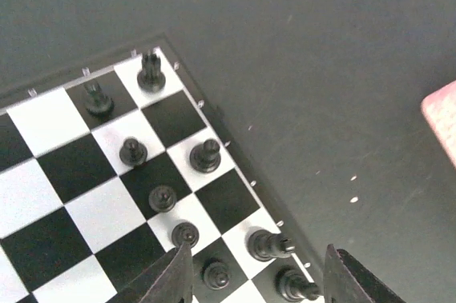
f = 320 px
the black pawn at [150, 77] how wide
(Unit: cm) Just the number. 1.6
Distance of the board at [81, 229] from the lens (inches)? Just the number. 6.7
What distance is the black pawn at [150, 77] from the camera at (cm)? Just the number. 19.3
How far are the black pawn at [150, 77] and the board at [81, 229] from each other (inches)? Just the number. 3.8
